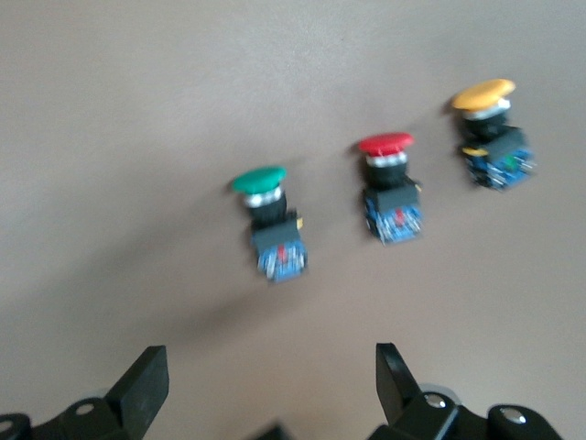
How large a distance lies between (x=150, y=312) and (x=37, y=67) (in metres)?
0.18

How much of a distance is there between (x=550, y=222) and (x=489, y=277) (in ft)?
0.24

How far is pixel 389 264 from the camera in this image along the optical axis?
11.84 inches

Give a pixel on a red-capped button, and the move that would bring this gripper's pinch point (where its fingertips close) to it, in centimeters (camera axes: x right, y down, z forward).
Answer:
(391, 192), offset (8.0, -8.0, 9.2)

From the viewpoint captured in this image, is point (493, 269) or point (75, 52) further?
point (493, 269)

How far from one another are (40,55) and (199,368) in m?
0.25

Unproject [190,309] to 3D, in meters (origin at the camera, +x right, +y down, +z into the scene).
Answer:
(-0.082, 0.069, 0.279)

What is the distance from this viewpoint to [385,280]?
0.30m

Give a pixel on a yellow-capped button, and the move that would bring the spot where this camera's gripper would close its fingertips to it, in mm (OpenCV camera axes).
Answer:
(493, 133), offset (158, -125, 98)

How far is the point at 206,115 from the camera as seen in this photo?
24.5 cm

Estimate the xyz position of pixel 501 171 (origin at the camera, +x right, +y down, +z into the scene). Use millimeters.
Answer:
(157, -38, 267)

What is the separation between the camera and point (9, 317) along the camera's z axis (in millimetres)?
255

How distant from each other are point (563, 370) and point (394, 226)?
0.924 feet

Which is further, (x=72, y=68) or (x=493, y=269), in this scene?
(x=493, y=269)

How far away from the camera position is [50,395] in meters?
0.28

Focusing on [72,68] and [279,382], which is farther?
[279,382]

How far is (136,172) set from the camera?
0.25m

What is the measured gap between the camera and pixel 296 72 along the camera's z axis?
0.25 metres

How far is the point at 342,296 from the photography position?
0.30 meters
